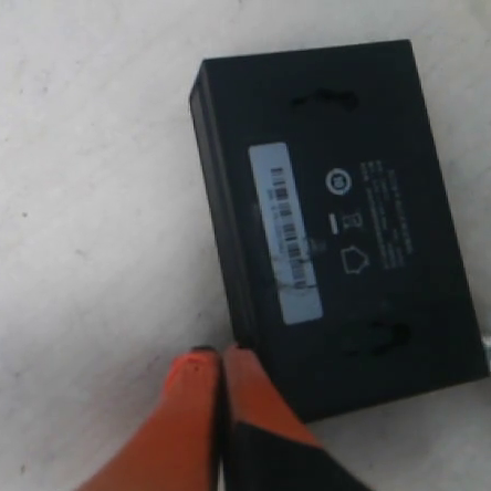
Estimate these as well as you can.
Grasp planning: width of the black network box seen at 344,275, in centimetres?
around 5.4 cm
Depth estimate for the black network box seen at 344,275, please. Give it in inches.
around 4.7 in
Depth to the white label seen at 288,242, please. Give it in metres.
around 0.118 m
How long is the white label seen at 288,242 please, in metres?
around 0.039 m
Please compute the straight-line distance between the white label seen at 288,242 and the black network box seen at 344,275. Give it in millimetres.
around 15 mm
